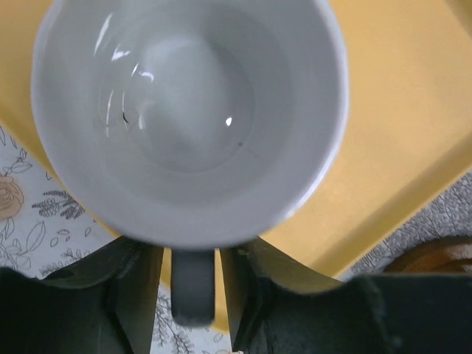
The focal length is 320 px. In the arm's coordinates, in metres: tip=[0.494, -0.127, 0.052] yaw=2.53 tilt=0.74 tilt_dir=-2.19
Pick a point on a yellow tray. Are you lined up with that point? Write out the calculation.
Yellow tray: at (427, 49)
Where the gripper would land if lowered vertically: (190, 220)
Gap right in the image: about 0.126 m
Gap up in the image: about 0.086 m
Image right, in the arm's axes = (cos(yaw), sin(yaw)) = (cos(2.53), sin(2.53)) = (-0.819, 0.574)
Image up, in the arm's axes = (-sin(yaw), cos(yaw)) = (-0.574, -0.819)
Move = gap right * image right + gap up * image up = 0.126 * (-0.819, 0.574) + 0.086 * (-0.574, -0.819) = (-0.153, 0.002) m
Goal = tip + move = (0.494, -0.127) + (-0.153, 0.002) = (0.341, -0.125) m
Length of the move = sqrt((-0.153)^2 + 0.002^2) = 0.153 m
Lined up (within 0.02 m)? 0.153 >= 0.02, so no
